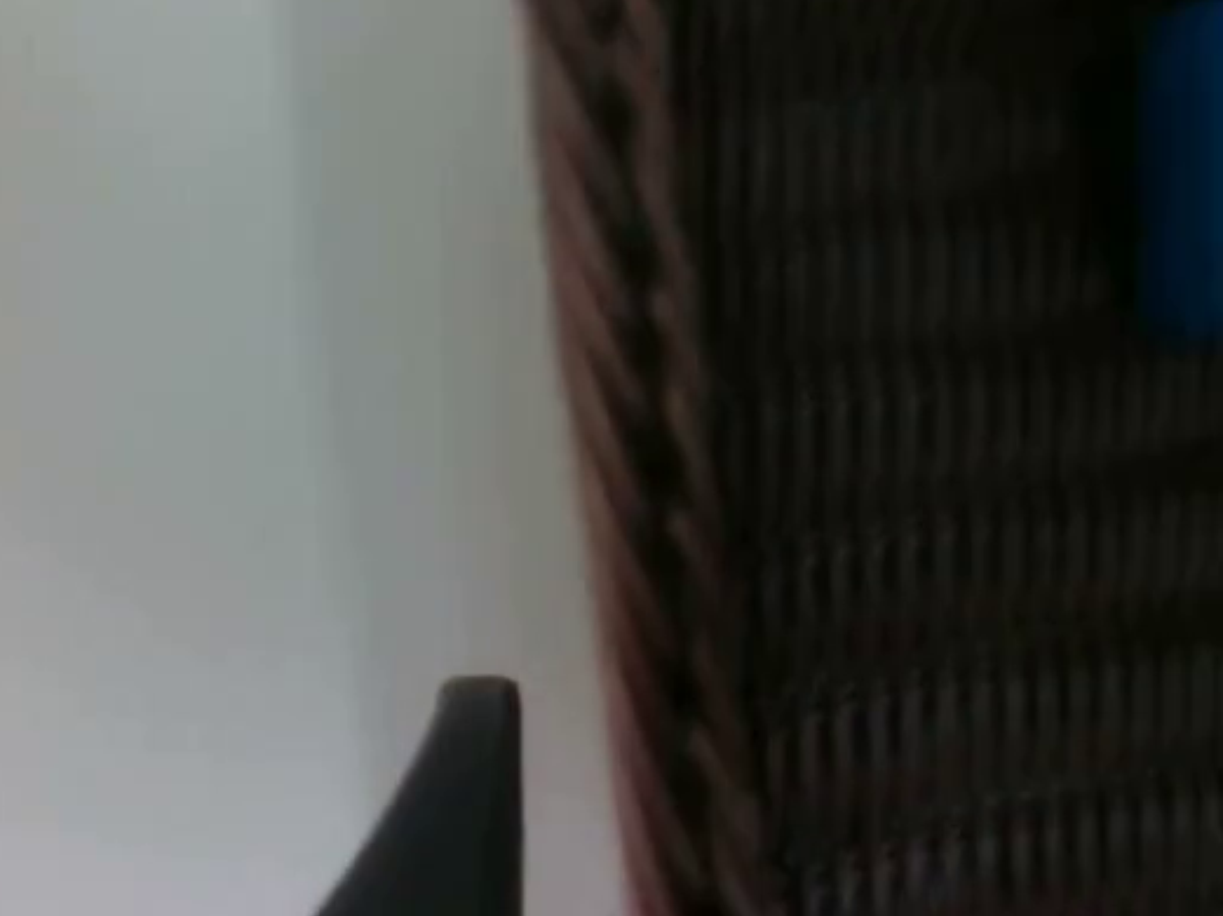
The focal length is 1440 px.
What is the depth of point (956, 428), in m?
0.23
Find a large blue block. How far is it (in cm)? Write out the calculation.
Position in the image: (1181, 170)
Endpoints: (1179, 10), (1179, 334)
Apparent size = 334 - 10 = 324 px
Real size ≈ 5.2 cm
Distance from the camera = focal length × real size / apparent size = 1440 × 5.2 / 324 = 23.1 cm
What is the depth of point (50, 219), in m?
0.22
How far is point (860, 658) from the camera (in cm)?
22.5
